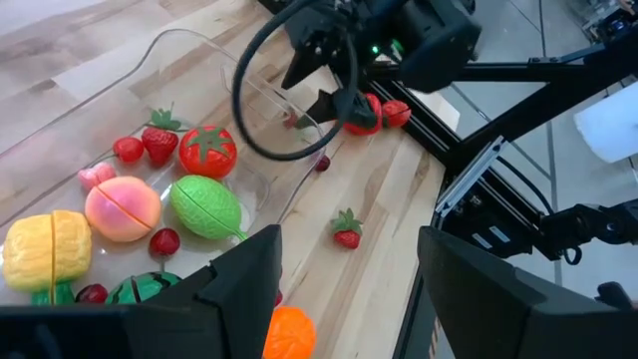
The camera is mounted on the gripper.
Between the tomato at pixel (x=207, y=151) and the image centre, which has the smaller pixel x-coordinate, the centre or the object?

the object

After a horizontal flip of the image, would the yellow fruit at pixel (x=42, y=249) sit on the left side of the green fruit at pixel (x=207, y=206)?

no

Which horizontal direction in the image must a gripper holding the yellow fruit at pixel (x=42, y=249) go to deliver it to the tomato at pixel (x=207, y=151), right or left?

right

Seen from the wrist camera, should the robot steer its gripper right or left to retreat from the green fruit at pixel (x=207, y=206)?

right

